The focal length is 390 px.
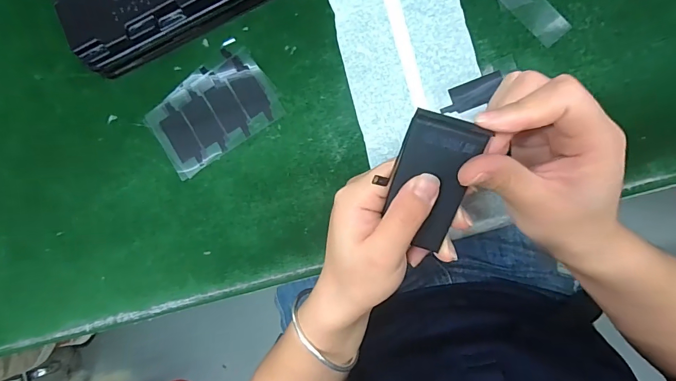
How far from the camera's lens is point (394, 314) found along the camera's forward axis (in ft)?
1.280

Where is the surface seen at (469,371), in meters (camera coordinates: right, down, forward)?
(0.098, 0.135, 0.288)

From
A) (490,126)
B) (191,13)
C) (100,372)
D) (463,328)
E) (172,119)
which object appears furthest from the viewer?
(100,372)

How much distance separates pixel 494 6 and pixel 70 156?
1.128 feet

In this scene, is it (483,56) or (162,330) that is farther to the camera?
(162,330)

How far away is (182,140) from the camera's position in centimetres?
30.0

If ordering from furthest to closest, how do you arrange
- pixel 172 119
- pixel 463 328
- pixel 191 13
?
pixel 463 328 → pixel 172 119 → pixel 191 13

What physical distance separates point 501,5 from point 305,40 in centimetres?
14.3

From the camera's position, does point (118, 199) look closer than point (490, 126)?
No

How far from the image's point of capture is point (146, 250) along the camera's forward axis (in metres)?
0.305

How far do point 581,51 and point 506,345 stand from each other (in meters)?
0.228

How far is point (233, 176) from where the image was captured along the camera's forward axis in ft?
0.971

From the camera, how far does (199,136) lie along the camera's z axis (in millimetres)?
299

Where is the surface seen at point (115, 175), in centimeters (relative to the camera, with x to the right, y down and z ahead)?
(-17.7, -1.2, 30.9)

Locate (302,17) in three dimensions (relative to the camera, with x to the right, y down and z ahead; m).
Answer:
(-0.027, -0.130, 0.291)

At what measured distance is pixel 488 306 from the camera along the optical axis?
15.31 inches

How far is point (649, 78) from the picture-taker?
0.260 metres

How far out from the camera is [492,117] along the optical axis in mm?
184

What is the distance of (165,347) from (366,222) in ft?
4.731

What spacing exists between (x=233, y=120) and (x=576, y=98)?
0.737 feet

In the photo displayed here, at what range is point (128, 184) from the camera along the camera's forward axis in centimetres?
30.7

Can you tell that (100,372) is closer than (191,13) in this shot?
No

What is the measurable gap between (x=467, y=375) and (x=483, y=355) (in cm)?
2.7
